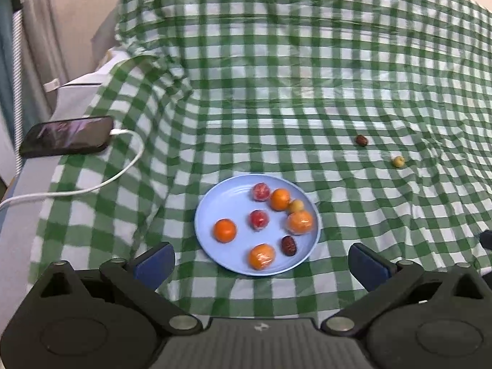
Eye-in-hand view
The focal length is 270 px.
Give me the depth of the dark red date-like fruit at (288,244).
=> It's roughly 16.0 in from the lens.
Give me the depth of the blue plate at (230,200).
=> It's roughly 18.6 in from the lens.
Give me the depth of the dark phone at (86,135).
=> It's roughly 12.8 in from the lens.
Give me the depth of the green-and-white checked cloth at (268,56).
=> It's roughly 25.9 in from the lens.
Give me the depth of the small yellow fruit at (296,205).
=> It's roughly 17.8 in from the lens.
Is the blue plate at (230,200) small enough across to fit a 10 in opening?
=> Yes
